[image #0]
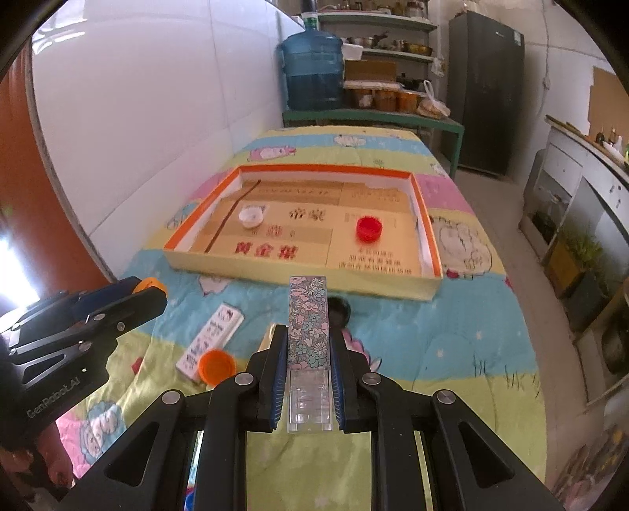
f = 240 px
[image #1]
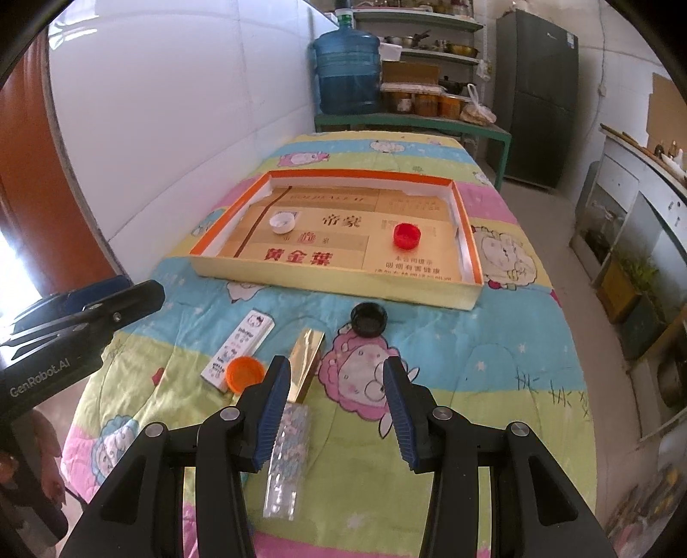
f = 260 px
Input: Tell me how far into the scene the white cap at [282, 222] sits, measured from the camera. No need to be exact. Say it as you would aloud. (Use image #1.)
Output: Twelve inches
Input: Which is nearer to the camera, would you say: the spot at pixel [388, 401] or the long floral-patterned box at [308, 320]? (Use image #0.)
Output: The spot at pixel [388, 401]
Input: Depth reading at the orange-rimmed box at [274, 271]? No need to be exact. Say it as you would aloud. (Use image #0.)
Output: Nine inches
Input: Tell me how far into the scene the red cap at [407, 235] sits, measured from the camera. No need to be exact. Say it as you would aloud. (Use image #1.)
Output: Twelve inches
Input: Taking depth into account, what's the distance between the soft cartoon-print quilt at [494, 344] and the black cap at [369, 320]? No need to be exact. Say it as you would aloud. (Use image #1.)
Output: Four inches
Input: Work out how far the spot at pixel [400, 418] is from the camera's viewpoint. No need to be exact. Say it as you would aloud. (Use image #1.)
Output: Three inches
